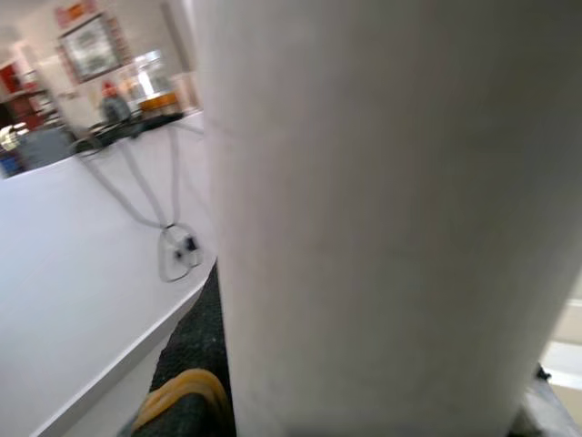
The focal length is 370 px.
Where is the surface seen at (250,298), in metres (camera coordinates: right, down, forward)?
(-0.007, 0.014, 0.062)

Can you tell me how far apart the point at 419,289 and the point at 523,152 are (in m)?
0.022

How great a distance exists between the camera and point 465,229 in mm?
48

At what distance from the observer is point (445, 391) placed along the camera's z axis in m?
0.058

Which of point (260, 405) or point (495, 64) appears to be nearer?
point (495, 64)

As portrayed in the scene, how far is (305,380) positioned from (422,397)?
19 millimetres

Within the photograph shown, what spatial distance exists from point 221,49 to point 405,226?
35 mm

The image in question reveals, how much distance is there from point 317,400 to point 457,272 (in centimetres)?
3.2

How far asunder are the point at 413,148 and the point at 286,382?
1.72 inches

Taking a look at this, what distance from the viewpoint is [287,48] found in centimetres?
4.6

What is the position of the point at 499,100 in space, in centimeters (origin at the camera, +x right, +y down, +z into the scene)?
(2.5, -1.4, 4.5)

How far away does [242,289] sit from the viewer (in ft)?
0.206

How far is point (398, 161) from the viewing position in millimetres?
47

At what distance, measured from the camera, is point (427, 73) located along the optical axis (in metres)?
0.045

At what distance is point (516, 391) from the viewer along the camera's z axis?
0.199 ft

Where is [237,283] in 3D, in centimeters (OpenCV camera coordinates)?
(-1.0, 1.1, 6.3)

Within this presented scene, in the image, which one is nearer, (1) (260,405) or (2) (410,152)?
(2) (410,152)

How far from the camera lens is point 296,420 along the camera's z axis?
0.212ft

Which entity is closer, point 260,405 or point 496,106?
point 496,106

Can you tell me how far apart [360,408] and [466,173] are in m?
0.042

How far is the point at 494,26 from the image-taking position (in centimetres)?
4.3
